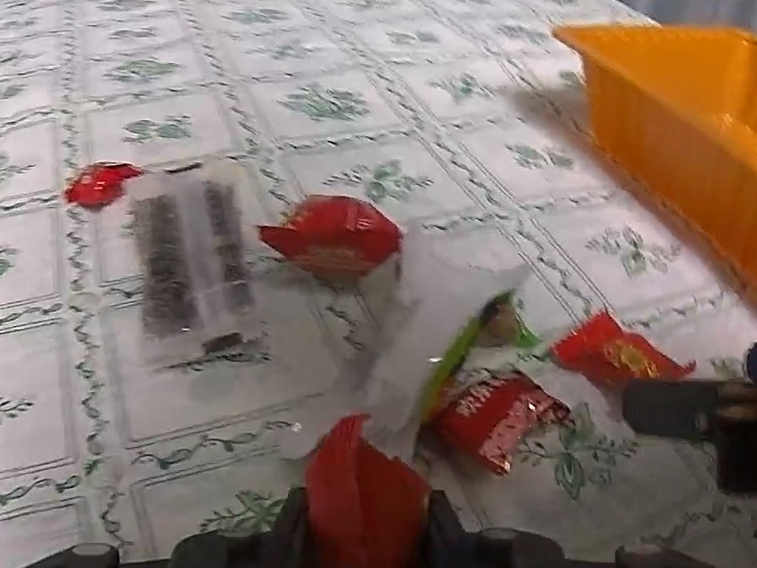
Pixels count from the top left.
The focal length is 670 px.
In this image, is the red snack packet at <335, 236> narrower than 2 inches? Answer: Yes.
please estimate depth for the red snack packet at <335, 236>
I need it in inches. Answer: That's 10 inches.
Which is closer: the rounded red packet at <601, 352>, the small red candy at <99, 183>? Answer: The closer one is the rounded red packet.
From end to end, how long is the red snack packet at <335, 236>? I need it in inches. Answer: Looks like 2 inches.
